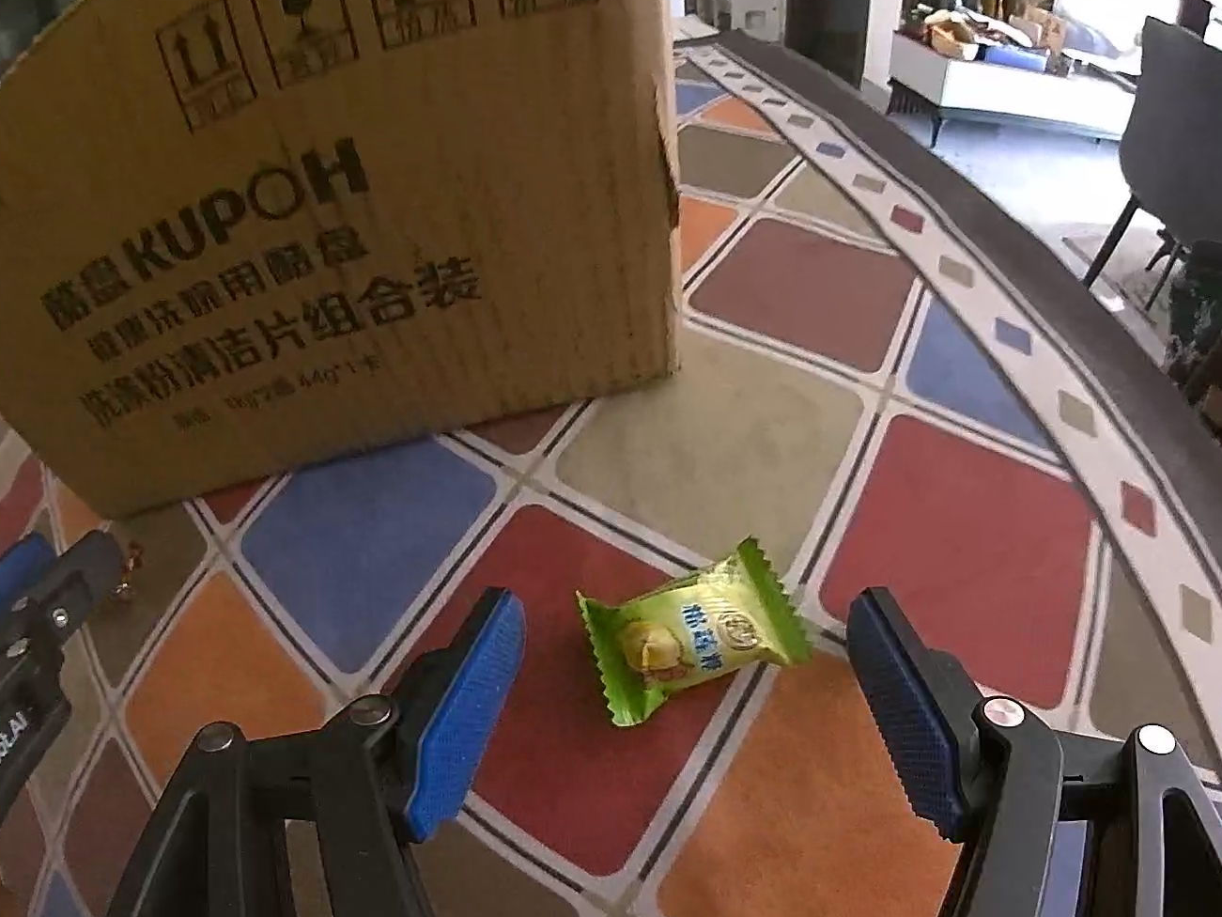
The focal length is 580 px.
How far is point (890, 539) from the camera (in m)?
0.136
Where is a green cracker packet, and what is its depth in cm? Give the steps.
Position in the image: (726, 614)
Opposite edges: (596, 662), (788, 598)
Apparent size = sqrt((788 - 596)^2 + (662 - 598)^2) = 202 px
Actual size: about 4.1 cm
Depth = focal length * actual size / apparent size = 580 * 4.1 / 202 = 11.8 cm
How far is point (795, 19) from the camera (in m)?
2.668
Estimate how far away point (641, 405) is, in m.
0.165
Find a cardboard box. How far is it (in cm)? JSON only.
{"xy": [335, 178], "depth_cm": 9.0}
